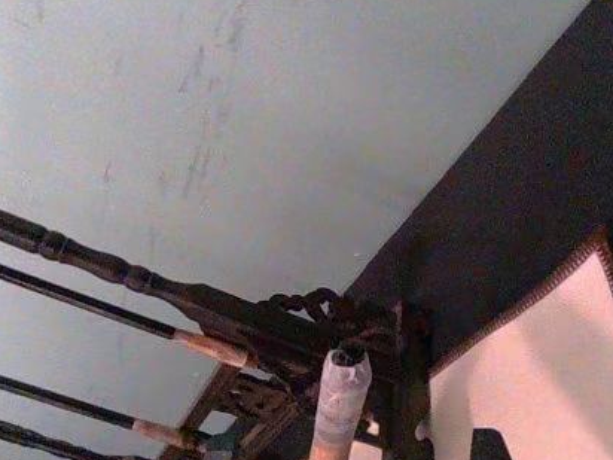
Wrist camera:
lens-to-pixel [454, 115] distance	379 mm
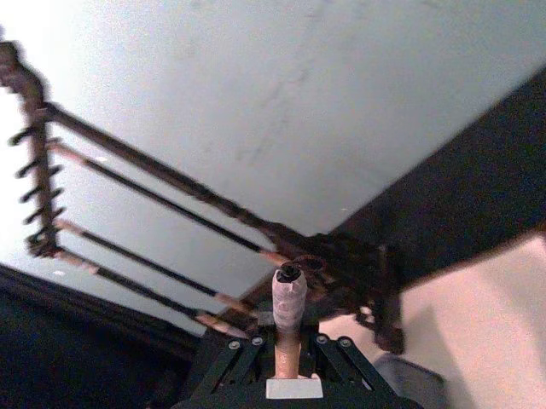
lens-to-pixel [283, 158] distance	434 mm
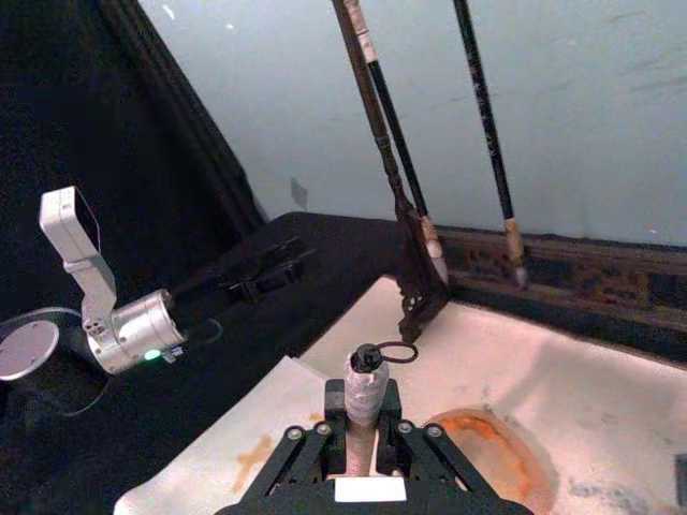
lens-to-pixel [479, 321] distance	430 mm
